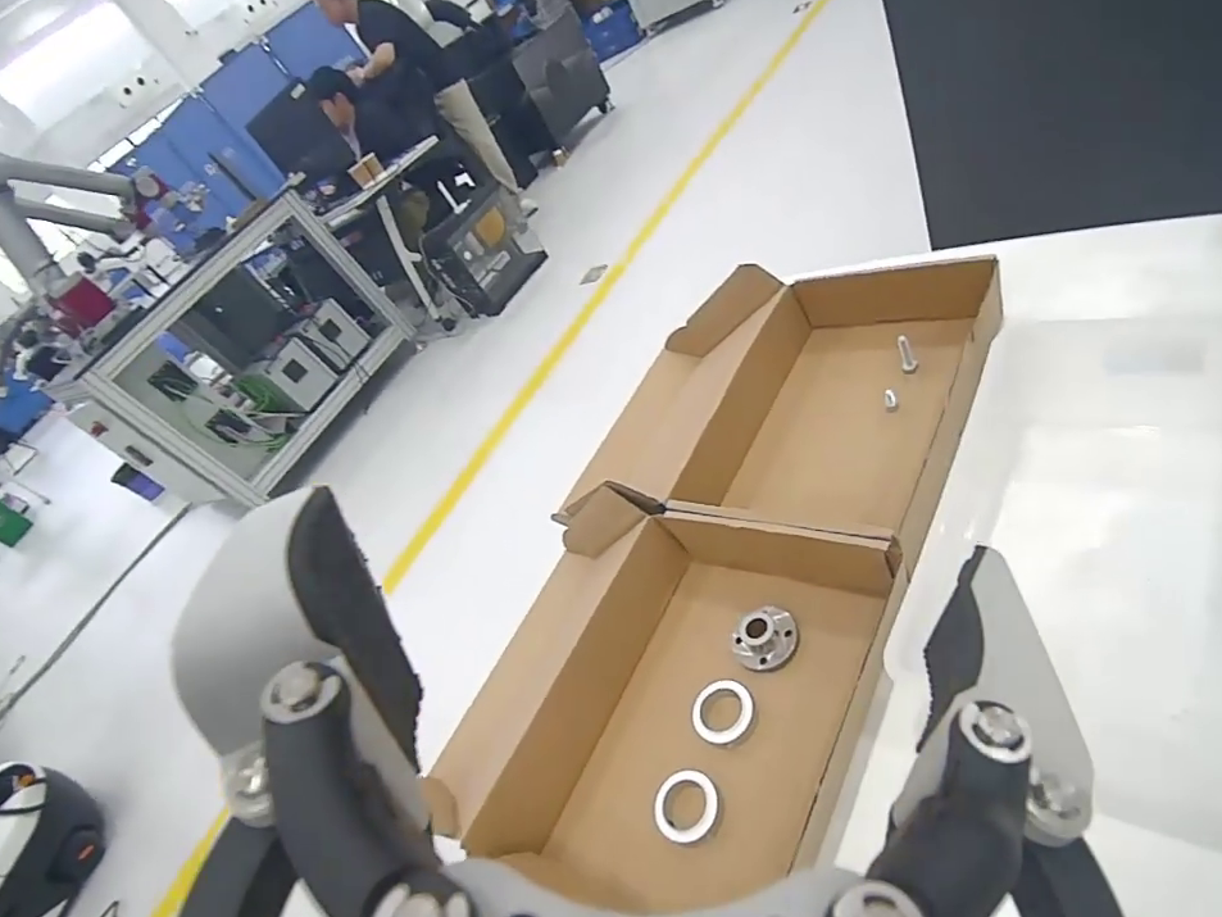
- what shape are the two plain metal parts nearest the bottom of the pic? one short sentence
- They're flat round rings with a hole in the middle.
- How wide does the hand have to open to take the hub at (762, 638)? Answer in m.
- 0.053 m
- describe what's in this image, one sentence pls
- A robot gripper's view of two open cardboard boxes holding small metal parts, with a workshop and two people in the background.
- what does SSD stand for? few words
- Solid-state drive
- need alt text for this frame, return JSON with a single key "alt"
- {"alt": "Gripper camera view of metal parts in open cardboard boxes, with a workshop floor and workbenches behind"}
